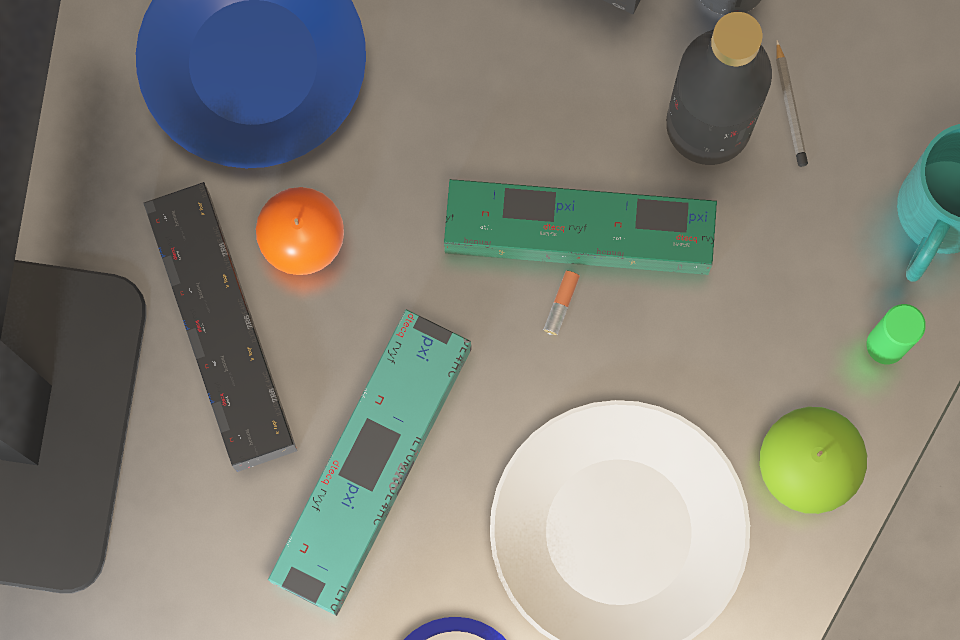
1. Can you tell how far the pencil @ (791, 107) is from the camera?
~1.9m
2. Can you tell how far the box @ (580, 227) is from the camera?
~1.9m
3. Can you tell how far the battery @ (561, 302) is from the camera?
~1.9m
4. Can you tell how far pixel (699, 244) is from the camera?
~1.9m
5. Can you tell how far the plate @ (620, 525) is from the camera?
~1.9m
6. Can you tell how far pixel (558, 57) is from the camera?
~1.9m
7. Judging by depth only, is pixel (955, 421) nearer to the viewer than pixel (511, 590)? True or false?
False
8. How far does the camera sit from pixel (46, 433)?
~1.9m
